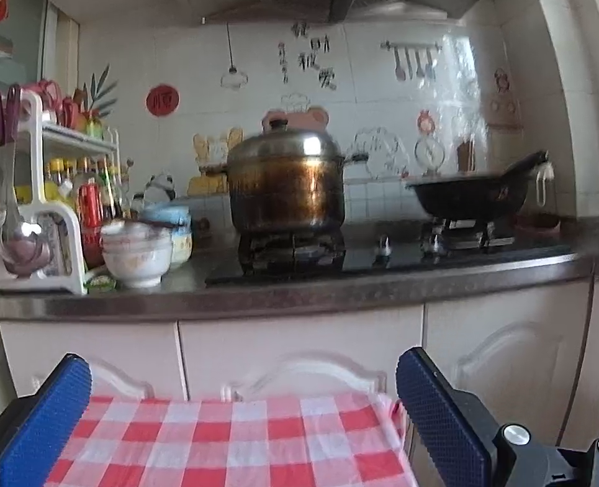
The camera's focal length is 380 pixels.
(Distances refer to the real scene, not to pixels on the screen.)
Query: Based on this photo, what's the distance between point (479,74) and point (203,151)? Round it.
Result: 94 centimeters
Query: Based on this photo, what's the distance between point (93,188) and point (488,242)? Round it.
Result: 85 centimeters
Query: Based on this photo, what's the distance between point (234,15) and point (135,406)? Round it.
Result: 108 centimeters
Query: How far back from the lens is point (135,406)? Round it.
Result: 57 centimeters
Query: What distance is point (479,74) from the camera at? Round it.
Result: 108 centimeters
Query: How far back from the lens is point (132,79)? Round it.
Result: 103 centimeters
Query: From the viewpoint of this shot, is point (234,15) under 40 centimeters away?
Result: nope
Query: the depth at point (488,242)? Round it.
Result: 76 centimeters
